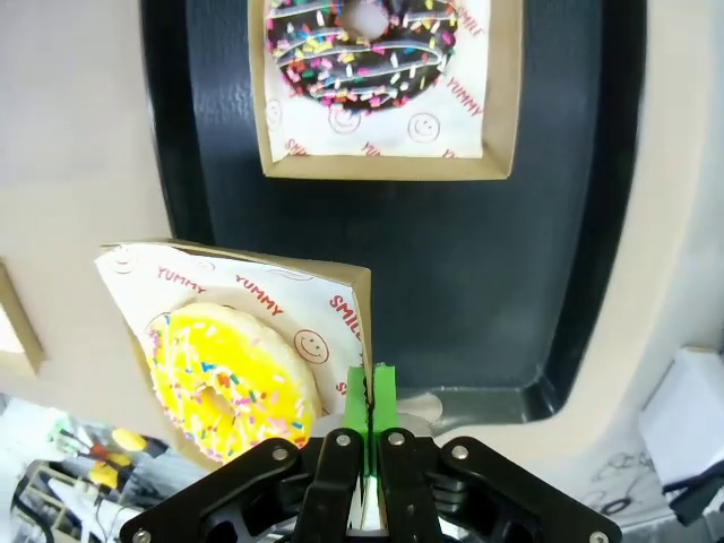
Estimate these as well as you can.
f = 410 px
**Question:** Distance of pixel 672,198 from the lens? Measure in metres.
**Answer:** about 0.23 metres

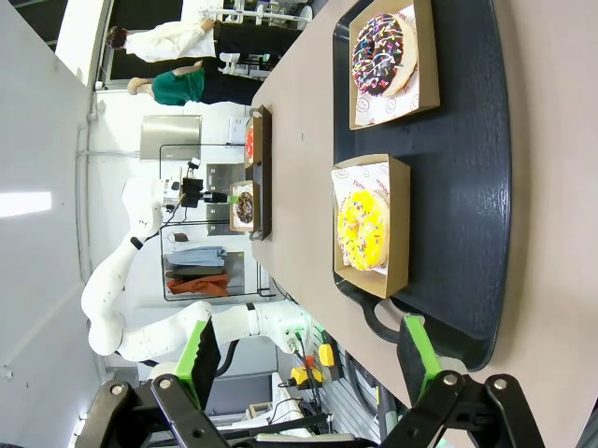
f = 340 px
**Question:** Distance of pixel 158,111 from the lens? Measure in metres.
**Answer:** about 3.87 metres

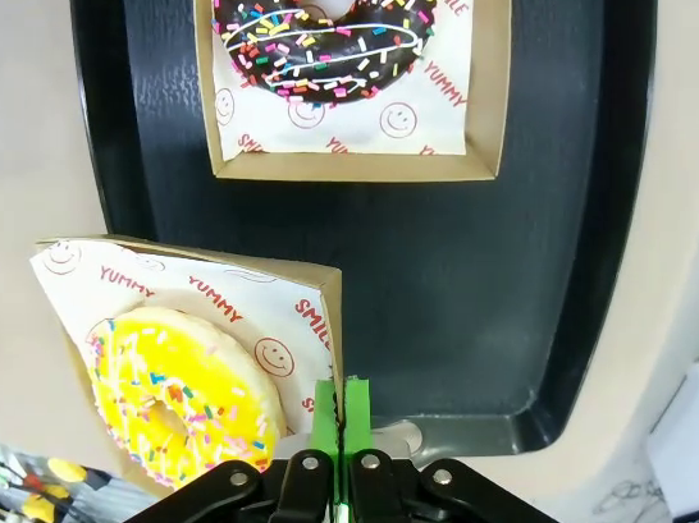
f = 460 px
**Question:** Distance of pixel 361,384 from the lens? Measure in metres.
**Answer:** about 0.13 metres

